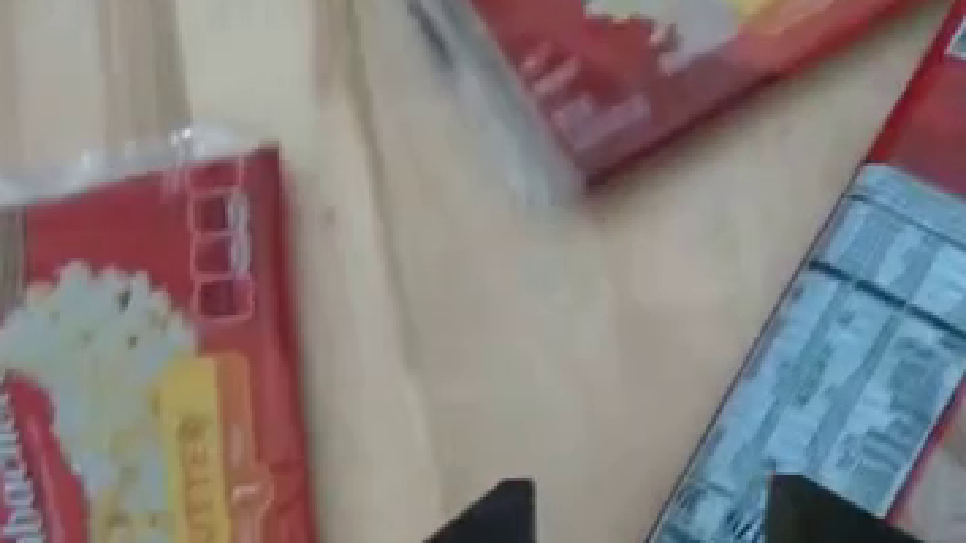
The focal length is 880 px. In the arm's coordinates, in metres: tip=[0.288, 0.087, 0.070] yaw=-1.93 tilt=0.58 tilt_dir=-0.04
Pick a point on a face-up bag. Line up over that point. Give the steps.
Face-up bag: pixel (71, 454)
Spot straight below the gripper: (683, 519)
Error right in the picture ≈ -0.133 m
Error up in the picture ≈ 0.013 m
Picture right, in the arm's axes = (cos(yaw), sin(yaw)) = (cos(-1.93), sin(-1.93)) = (-0.352, -0.936)
Picture up, in the arm's axes = (-sin(yaw), cos(yaw)) = (0.936, -0.352)
Move = error right * picture right + error up * picture up = -0.133 * (-0.352, -0.936) + 0.013 * (0.936, -0.352) = (0.059, 0.120) m
Target = tip + move = (0.288, 0.087) + (0.059, 0.120) = (0.347, 0.207) m
Length of the move = sqrt(0.059^2 + 0.120^2) = 0.134 m
Already lined up (within 0.02 m)? 0.134 >= 0.02, so no
